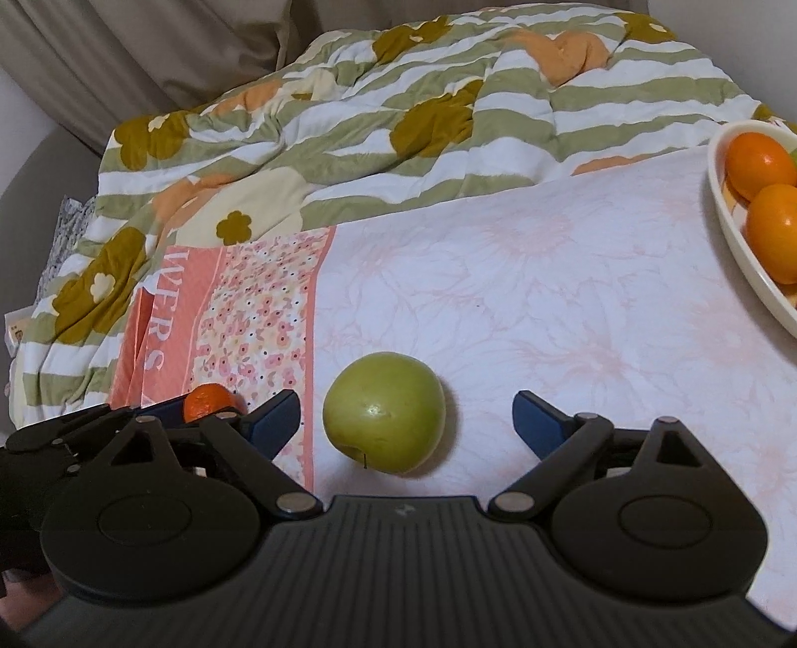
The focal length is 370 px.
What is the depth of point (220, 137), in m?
0.724
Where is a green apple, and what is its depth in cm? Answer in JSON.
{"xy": [384, 424], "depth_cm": 14.4}
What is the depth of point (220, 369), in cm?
23.8
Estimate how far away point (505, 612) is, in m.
0.034
